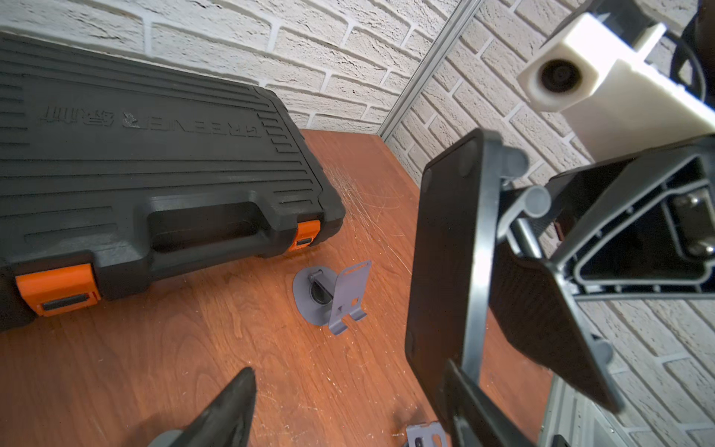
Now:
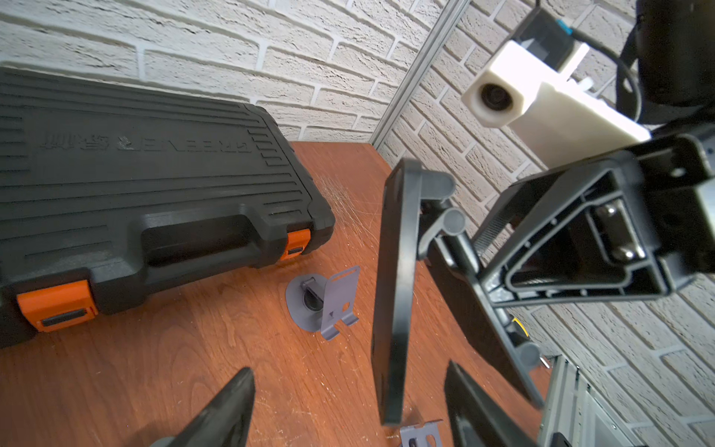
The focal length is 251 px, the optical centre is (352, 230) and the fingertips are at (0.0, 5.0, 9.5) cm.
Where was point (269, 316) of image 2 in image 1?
[275, 308]
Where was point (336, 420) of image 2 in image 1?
[342, 416]
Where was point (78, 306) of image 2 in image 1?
[80, 290]
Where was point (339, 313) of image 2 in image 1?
[347, 307]
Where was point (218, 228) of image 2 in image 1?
[226, 215]
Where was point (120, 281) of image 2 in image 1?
[125, 266]
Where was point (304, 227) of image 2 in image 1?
[315, 218]
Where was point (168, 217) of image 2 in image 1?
[176, 201]
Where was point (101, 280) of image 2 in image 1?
[105, 264]
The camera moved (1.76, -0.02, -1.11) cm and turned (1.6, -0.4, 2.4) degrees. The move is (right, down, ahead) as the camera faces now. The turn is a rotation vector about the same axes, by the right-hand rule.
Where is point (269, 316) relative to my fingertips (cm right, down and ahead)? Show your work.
Same point in image 1: (275, 308)
Lens distortion: small
Without the rotation = (275, 308) rotated by (-1.6, 0.4, -2.4) degrees = (280, 319)
Parallax in x = 280 − 269 = 11 px
Pixels from centre = 280 − 352 = -72 px
Depth = (focal length × move right − pixels from centre × move ahead) / parallax = (251 × 1.76 − (-72) × (-1.11)) / 11 = (441.76 − 79.92) / 11 = 361.84 / 11 = 32.9 cm
Right of the camera ≈ -10.9 cm
Down from the camera ≈ 10.6 cm
Offset = (right, down, depth) − fingertips = (-10.9, 10.6, 32.9) − (0.0, 5.0, 9.5) = (-10.9, 5.6, 23.4) cm
Between the fingers? no
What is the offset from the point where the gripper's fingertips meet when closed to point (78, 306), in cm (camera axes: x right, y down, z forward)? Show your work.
Same point in image 1: (80, 290)
Lens distortion: small
Without the rotation = (80, 290) rotated by (-1.6, 0.4, -2.4) degrees = (85, 308)
Parallax in x = 85 − 78 = 7 px, too small to triangulate
Depth by eye ≈ 20.6 cm
Right of the camera ≈ -22.6 cm
Down from the camera ≈ 5.8 cm
Offset = (right, down, depth) − fingertips = (-22.6, 5.8, 20.6) − (0.0, 5.0, 9.5) = (-22.6, 0.8, 11.1) cm
Between the fingers? no
